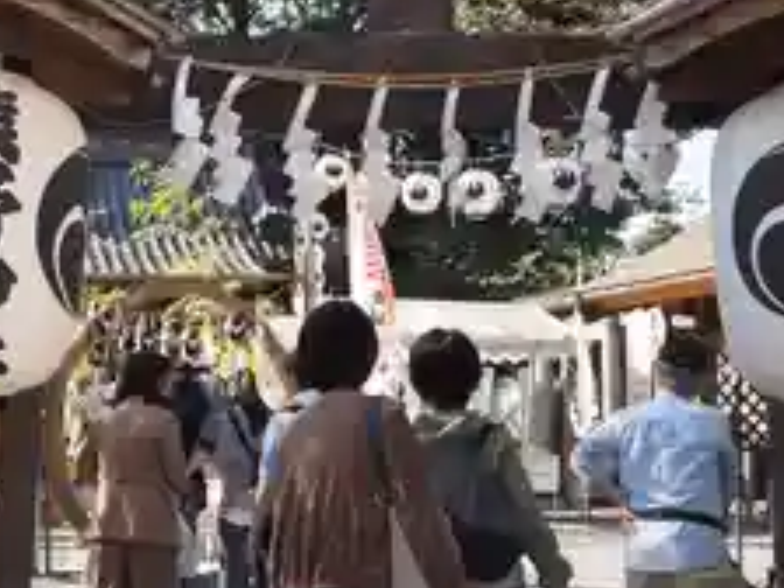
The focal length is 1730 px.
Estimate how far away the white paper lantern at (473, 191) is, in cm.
740.2
